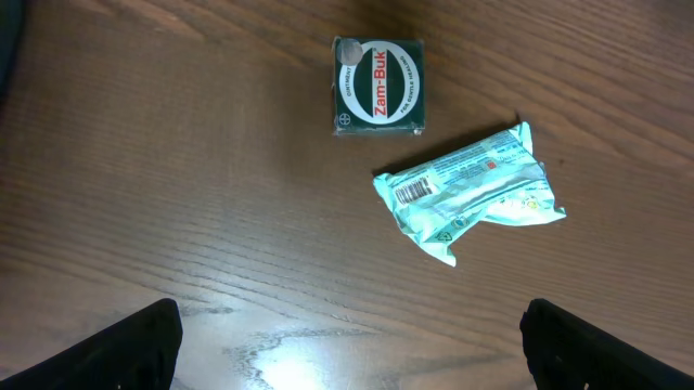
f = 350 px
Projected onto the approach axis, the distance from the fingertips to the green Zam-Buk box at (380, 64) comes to eighteen centimetres.
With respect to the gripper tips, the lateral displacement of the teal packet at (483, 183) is nine centimetres to the right.
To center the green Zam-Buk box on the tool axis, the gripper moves two centimetres to the right and five centimetres up.
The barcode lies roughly sixteen centimetres from the fingertips.
